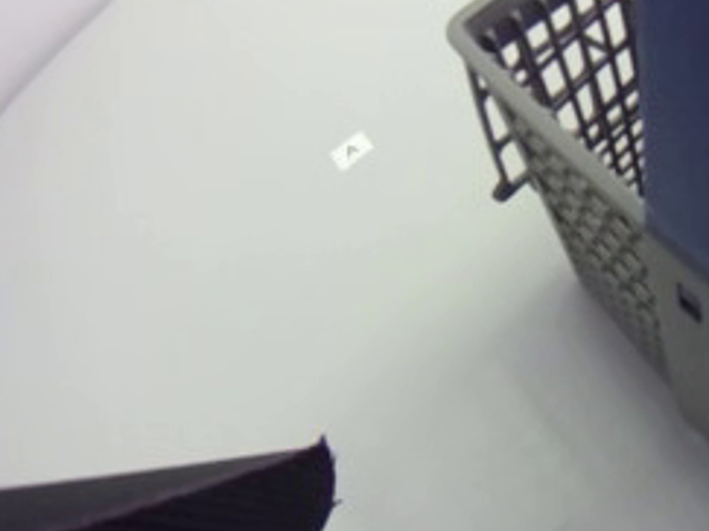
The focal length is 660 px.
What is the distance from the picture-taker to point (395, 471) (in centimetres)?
21.9

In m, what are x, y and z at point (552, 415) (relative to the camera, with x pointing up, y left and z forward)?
(-0.048, -0.062, 0.201)

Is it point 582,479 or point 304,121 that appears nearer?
point 582,479

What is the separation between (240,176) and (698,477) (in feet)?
0.81

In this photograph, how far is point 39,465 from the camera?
1.031 feet

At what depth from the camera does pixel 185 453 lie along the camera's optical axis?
10.52 inches

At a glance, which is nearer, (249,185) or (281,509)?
(281,509)

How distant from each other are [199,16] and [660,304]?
402 millimetres

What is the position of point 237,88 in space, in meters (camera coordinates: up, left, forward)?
(0.099, 0.070, 0.367)

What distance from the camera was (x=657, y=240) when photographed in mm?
106

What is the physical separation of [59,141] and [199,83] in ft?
0.47

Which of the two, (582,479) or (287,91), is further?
(287,91)

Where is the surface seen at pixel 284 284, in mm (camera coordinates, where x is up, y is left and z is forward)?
(-8, 30, 281)

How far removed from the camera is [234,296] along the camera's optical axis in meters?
0.29

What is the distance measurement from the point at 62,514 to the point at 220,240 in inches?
10.27

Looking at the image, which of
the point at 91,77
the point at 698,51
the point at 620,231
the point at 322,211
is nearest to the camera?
the point at 698,51

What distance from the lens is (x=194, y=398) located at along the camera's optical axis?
27.8 centimetres

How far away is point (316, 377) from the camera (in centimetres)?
25.2

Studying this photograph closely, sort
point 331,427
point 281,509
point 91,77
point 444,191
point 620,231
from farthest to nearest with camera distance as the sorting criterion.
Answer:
point 91,77
point 444,191
point 331,427
point 620,231
point 281,509

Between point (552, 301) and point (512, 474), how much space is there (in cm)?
6.1

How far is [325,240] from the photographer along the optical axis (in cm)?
28.1

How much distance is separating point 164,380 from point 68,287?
0.12 meters

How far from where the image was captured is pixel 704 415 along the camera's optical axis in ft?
0.52
